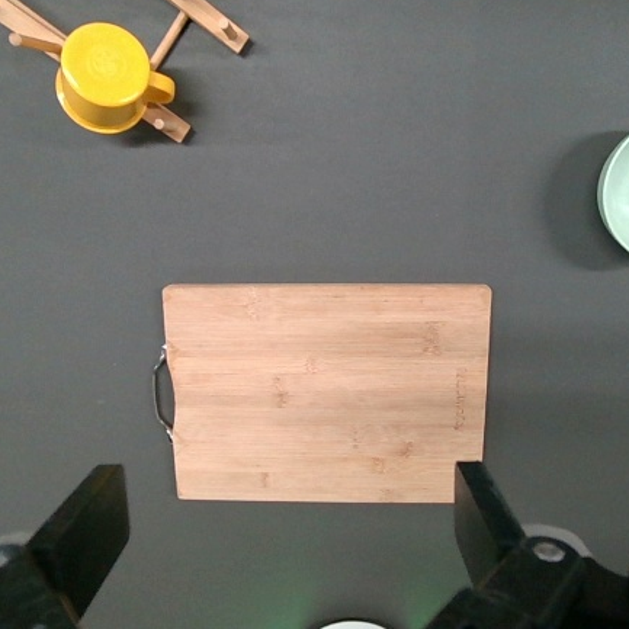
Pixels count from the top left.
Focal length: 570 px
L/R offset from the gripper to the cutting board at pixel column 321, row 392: Right 3 millimeters.
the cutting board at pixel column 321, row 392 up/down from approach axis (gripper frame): Down 84 millimeters.
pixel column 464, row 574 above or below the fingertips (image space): Below.
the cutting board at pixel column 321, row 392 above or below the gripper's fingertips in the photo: Above.
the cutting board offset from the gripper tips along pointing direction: 413 millimeters.
